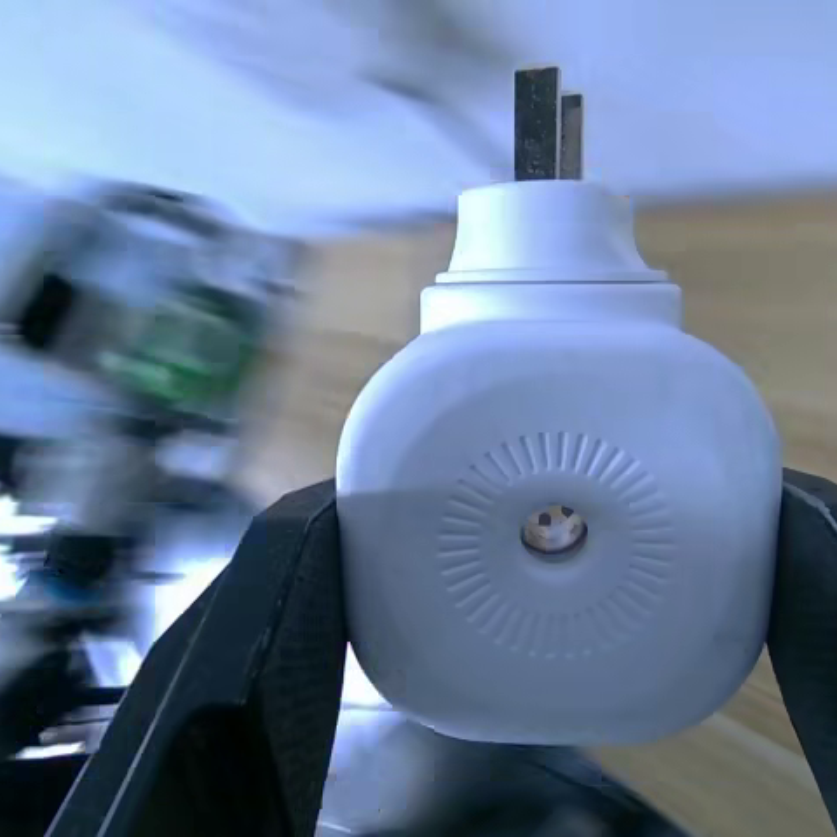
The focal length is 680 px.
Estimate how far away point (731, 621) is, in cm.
8.5
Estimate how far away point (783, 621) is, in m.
0.087
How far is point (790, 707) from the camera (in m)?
0.084
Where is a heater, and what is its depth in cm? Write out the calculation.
Location: (560, 525)
Opposite edges: (558, 86), (558, 741)
Size in pixels = 741 − 86 = 655 px
Real size ≈ 9.0 cm
Depth = focal length × real size / size in pixels = 680 × 9.0 / 655 = 9.3 cm
